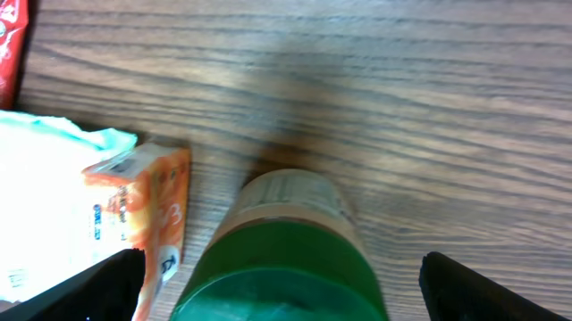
(1) Should I advise someone starting from the small orange packet located at (136, 183) to search to the left in the image for the green-lidded jar located at (282, 270)?
Solution: No
(2) Moving at the same steady speed straight from the camera, which could the gripper reach last, the small orange packet located at (136, 183) or the green-lidded jar located at (282, 270)?
Solution: The small orange packet
(3) In a mirror-image copy of this photo, is the small orange packet located at (136, 183) to the left or right of the green-lidded jar located at (282, 270)?
Solution: Right
